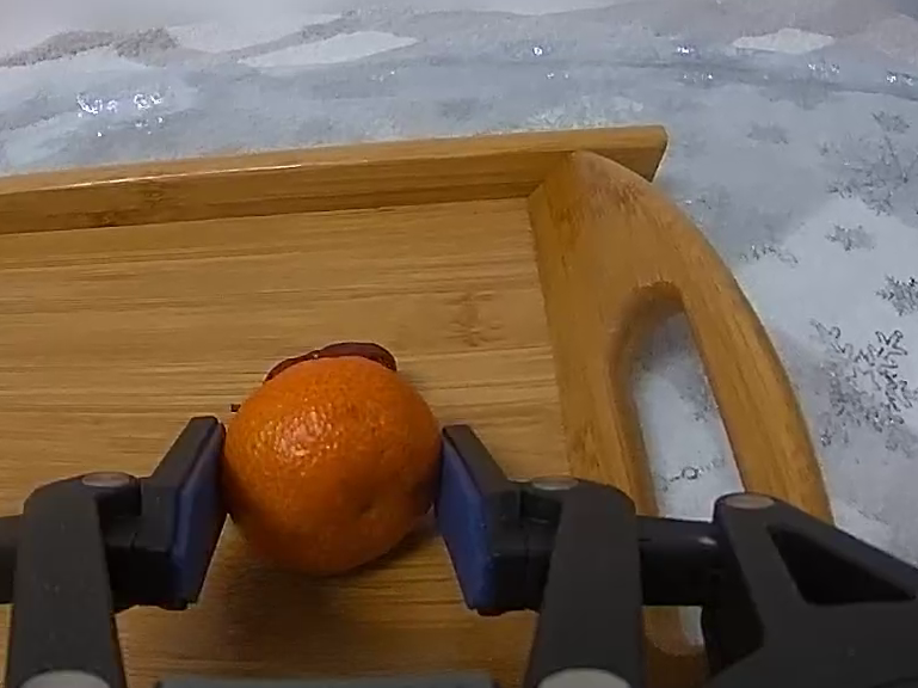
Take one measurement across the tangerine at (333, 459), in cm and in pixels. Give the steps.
True span: about 3.5 cm
Endpoints: (235, 523), (424, 400)
Apparent span = sqrt((424 - 235)^2 + (523 - 400)^2) = 225 px
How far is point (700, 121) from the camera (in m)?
0.321
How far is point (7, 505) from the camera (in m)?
0.183
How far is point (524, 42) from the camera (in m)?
0.401
